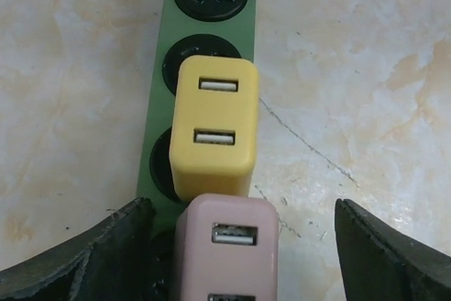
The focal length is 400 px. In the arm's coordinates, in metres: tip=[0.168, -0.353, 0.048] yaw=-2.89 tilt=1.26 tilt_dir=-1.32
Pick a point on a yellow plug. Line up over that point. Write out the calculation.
Yellow plug: pixel (212, 153)
Where the gripper would land: (242, 209)
Offset right in the picture ≈ -0.010 m
Offset up in the picture ≈ 0.007 m
Picture right, in the arm's axes = (cos(yaw), sin(yaw)) = (cos(-2.89), sin(-2.89)) = (-0.969, -0.249)
Picture up, in the arm's axes = (-sin(yaw), cos(yaw)) = (0.249, -0.969)
Move = offset right × picture right + offset up × picture up = -0.010 × (-0.969, -0.249) + 0.007 × (0.249, -0.969) = (0.011, -0.004) m
Goal = tip + move = (0.168, -0.353) + (0.011, -0.004) = (0.179, -0.357) m
Distance to move = √(0.011² + (-0.004)²) = 0.012 m
Lined up before the move (within 0.02 m)? 0.012 < 0.02, so yes
